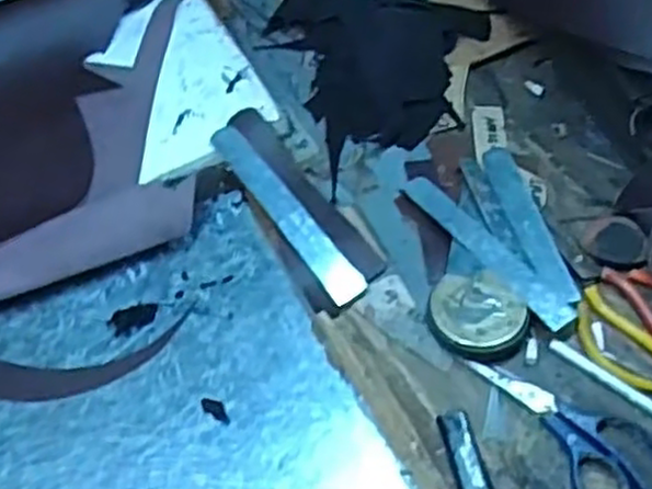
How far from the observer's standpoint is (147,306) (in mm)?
652

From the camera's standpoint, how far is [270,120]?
724 millimetres

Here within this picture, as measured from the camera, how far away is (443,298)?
0.634 m

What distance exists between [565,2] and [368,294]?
1.128ft

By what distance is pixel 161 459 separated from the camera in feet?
1.898

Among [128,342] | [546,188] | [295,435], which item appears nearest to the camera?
[295,435]

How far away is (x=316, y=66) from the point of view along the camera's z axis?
80.0cm

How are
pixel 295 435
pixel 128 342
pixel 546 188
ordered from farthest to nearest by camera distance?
pixel 546 188 > pixel 128 342 > pixel 295 435

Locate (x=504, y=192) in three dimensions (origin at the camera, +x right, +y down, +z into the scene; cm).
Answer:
(15.7, -4.6, 70.7)

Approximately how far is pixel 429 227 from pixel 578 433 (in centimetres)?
21.2

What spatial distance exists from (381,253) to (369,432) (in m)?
0.169

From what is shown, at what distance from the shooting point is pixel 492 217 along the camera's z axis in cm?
68.7

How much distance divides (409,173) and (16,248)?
343 mm

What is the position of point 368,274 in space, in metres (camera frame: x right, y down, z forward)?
(0.036, 0.025, 0.675)

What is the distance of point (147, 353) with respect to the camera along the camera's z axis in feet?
2.068

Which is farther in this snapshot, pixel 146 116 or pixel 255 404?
pixel 146 116

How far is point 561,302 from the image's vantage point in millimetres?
629

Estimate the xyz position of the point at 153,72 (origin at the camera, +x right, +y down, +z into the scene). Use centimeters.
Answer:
(-16.4, -16.3, 76.4)

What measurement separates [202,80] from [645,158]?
0.414 metres

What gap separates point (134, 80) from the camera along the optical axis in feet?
2.485

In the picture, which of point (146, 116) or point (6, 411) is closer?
point (6, 411)

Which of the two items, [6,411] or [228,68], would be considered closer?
[6,411]

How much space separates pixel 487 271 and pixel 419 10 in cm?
29.6
